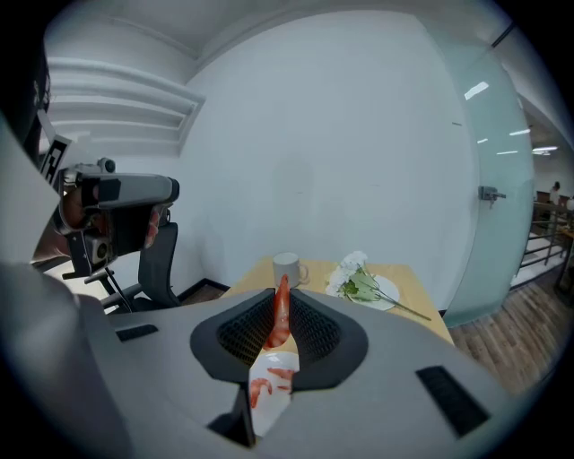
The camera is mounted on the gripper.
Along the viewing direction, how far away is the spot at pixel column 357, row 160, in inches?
25 in
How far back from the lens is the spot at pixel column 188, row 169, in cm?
114 cm
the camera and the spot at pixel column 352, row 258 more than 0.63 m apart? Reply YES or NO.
NO
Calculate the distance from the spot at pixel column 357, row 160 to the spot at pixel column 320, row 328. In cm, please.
79 cm
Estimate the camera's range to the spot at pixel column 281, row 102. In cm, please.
68 cm
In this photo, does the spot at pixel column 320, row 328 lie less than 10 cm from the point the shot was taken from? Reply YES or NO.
YES
